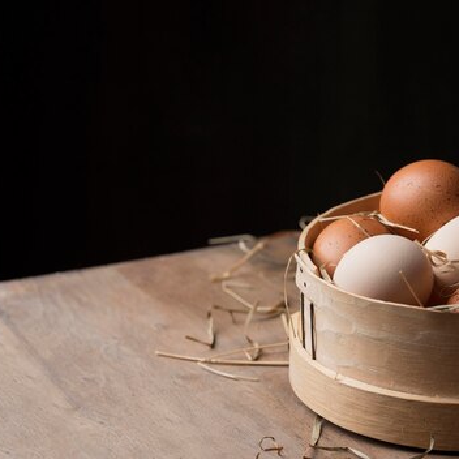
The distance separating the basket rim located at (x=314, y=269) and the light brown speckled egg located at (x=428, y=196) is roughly 3.3 inches.
